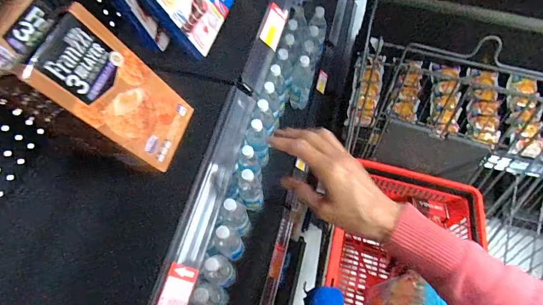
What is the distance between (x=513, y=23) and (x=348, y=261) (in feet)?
2.367

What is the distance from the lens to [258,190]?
36.61 inches

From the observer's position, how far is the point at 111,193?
0.603 meters

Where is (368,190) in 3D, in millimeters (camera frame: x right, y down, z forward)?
(107, 42, 370)

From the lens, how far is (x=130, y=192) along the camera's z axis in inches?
25.05

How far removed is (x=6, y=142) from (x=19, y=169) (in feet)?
0.142

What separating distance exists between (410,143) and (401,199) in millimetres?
150

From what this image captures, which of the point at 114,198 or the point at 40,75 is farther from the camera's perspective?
the point at 114,198

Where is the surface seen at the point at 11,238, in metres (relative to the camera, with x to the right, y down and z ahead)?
(-0.358, 0.118, 0.460)

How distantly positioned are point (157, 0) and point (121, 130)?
0.201 metres

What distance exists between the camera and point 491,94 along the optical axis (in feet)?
3.557

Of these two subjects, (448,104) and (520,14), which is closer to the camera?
(520,14)

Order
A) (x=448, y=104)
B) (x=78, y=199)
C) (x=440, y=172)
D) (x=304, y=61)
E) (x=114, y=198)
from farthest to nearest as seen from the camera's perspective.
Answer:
(x=448, y=104), (x=304, y=61), (x=440, y=172), (x=114, y=198), (x=78, y=199)

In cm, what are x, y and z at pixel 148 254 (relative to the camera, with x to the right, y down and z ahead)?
(-24.0, 19.9, 64.9)

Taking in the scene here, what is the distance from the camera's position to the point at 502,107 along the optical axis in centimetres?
107.0

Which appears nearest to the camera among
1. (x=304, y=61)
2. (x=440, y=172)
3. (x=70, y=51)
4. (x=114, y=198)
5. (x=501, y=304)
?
(x=501, y=304)

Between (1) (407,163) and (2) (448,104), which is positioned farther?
(2) (448,104)

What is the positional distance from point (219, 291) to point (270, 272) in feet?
0.647

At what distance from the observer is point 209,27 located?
1.784 ft

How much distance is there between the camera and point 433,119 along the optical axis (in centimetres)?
112.2

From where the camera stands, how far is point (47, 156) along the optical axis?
1.619ft

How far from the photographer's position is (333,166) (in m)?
0.365

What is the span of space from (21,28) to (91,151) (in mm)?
243
